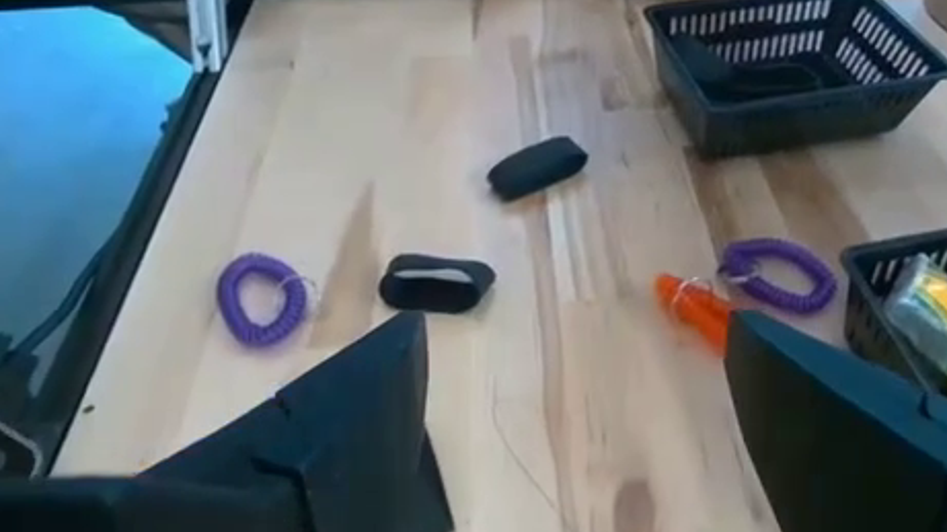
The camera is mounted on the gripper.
Should someone push the purple coil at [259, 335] rightward, as the camera sees it, to bring it within the gripper's reach?
Options: yes | no
yes
Pulling the purple coil toward the side edge of the photo it's closest to: right or left?
Options: right | left
left
If a marble started at the black basket at [822, 33] and rolled straight toward the left edge of the photo, would it cross the photo's centre line?
Options: yes | no
yes
